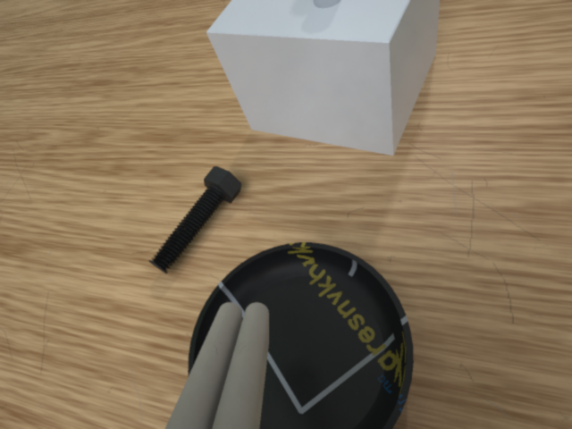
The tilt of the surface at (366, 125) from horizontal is 90°.
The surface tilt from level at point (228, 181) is 59°.
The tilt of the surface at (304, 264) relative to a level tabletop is 50°.
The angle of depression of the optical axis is 55°.
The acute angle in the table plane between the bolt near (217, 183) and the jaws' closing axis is 57°.
